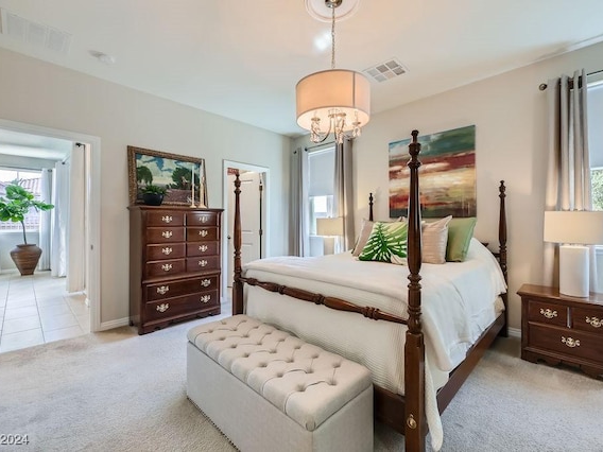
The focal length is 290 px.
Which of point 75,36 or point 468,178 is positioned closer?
point 75,36

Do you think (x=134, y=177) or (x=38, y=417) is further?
(x=134, y=177)

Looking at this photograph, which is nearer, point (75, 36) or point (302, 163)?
point (75, 36)

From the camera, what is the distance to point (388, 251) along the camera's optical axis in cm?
281

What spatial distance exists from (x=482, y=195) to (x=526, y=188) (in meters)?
0.40

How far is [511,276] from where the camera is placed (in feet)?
9.94

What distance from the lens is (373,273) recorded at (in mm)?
2099

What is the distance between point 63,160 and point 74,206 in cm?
260

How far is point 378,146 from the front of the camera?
163 inches

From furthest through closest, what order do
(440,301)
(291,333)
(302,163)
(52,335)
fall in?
(302,163) → (52,335) → (291,333) → (440,301)

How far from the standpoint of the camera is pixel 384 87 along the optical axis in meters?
3.42

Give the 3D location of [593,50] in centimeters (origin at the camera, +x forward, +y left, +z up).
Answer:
(255, -266, 160)

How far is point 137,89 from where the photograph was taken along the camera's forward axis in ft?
11.7

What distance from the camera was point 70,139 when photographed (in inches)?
125

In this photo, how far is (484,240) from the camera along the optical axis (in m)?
3.22

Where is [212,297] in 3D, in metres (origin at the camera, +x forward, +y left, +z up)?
(3.81, 1.16, -0.94)

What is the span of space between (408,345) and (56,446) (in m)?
1.99

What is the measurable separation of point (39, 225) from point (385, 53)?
8.63 m

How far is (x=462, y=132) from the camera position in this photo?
3.34 meters

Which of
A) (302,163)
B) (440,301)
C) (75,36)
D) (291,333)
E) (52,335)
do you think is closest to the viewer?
(440,301)

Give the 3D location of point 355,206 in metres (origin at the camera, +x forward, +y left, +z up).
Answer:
(4.40, -0.83, 0.30)

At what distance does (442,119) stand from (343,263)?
7.64 ft

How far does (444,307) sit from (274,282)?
1.23 metres
